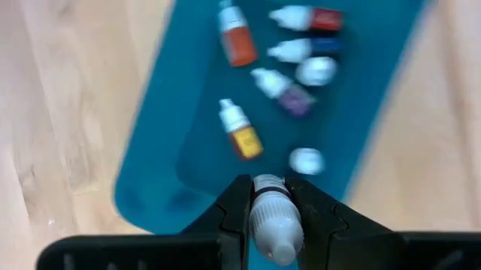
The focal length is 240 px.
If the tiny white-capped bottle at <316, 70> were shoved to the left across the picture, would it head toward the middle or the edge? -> the middle
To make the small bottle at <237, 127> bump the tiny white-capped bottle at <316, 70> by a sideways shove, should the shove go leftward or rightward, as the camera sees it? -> rightward
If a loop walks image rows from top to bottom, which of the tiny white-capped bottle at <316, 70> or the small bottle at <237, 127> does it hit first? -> the tiny white-capped bottle
